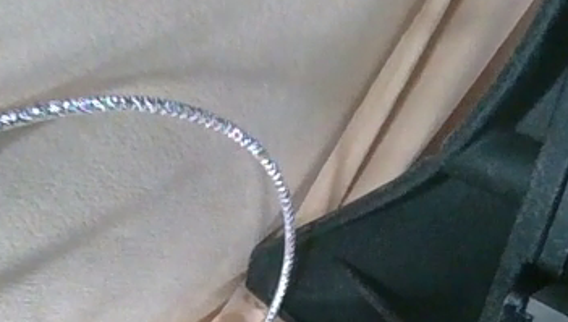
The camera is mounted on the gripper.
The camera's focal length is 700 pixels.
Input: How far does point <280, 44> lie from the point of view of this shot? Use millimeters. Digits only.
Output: 146
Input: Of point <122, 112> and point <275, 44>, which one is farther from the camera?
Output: point <275, 44>
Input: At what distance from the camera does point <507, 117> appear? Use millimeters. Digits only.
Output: 117
